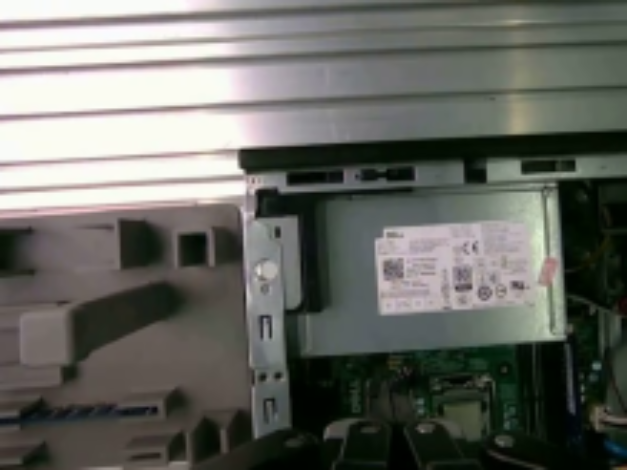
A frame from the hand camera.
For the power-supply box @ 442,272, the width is 0.078 meters.
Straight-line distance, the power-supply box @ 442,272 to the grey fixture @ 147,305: 0.231 meters.
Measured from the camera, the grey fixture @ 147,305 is 0.334 meters away.
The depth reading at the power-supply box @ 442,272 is 0.223 meters.
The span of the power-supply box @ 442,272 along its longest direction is 0.116 meters.
